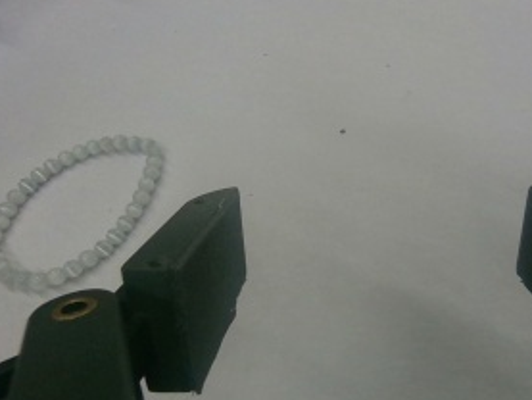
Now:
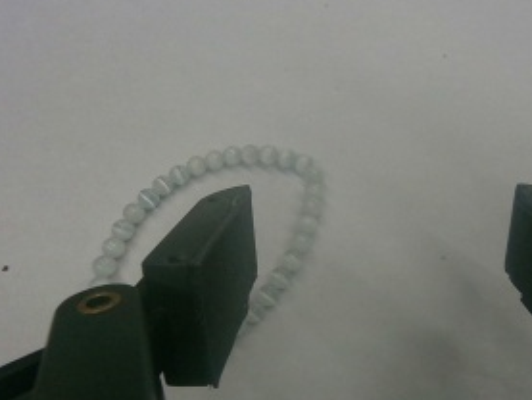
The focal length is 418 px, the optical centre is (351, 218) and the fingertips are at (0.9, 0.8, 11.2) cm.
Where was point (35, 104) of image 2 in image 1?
out of view
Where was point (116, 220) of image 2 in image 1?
[0, 202]
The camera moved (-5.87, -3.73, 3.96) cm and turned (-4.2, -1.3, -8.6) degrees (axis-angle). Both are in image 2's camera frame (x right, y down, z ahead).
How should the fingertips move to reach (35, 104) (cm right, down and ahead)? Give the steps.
In image 1: out of view, so can't triangulate
Estimated depth ≈ 14.1 cm
Right of the camera ≈ -10.8 cm
Down from the camera ≈ -3.9 cm
Offset = (right, down, depth) − fingertips = (-10.8, -3.9, 14.1) − (0.9, 0.8, 11.2) = (-11.7, -4.7, 2.9) cm
Is that point where the fingertips would close? no
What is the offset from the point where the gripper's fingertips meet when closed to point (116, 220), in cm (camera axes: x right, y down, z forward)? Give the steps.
In image 1: (0, 202)
Lens distortion: small
Without the rotation = (0, 202) rotated by (4.2, 1.3, 8.6) degrees = (21, 121)
Shift in y = 121 − 220 = -99 px
Pixels from centre = 121 − 218 = -97 px
Depth = (focal length × move down − pixels from centre × move ahead) ÷ shift = (418 × (-3.73) − (-97) × 3.96) ÷ (-99) = (-1559.14 − (-384.12)) ÷ (-99) = -1175.02 ÷ (-99) = 11.9 cm
Right of the camera = (x − centre x) × depth ÷ focal length = (116 − 351) × 11.9 ÷ 418 = -6.7 cm
Down from the camera = (y − centre y) × depth ÷ focal length = (220 − 218) × 11.9 ÷ 418 = 0.1 cm
Offset = (right, down, depth) − fingertips = (-6.7, 0.1, 11.9) − (0.9, 0.8, 11.2) = (-7.6, -0.7, 0.7) cm
Is that point where the fingertips would close? no
